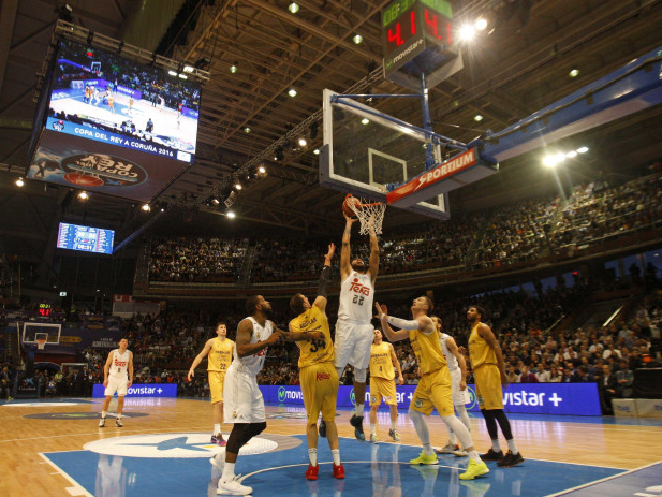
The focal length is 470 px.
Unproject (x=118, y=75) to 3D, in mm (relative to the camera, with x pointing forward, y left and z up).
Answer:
(12863, 5953, 4835)

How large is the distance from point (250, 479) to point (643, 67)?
6.53m

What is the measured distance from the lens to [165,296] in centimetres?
3122

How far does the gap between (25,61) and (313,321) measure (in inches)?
782

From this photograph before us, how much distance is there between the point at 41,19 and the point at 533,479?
20707mm

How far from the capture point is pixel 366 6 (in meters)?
13.6

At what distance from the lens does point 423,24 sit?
846 centimetres

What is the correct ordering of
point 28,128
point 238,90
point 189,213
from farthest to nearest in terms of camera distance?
1. point 189,213
2. point 28,128
3. point 238,90

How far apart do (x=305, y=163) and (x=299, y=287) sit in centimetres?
923

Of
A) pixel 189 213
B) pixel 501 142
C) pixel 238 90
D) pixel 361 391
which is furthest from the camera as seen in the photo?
pixel 189 213

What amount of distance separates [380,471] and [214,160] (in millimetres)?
18449

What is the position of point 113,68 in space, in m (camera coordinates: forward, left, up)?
(12.85, 6.10, 5.04)

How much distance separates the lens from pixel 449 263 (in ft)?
82.8

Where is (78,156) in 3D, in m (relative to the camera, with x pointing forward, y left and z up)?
(12.70, 6.99, 2.56)

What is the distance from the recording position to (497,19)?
38.3ft

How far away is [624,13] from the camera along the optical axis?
13520mm

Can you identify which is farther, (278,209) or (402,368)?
(278,209)

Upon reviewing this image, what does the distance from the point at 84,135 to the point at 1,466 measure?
343 inches

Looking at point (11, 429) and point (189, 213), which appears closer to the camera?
point (11, 429)

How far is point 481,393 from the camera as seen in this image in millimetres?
6086

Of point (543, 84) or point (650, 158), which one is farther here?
point (650, 158)

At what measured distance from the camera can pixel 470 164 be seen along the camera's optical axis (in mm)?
7257

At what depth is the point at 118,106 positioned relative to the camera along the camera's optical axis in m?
12.6
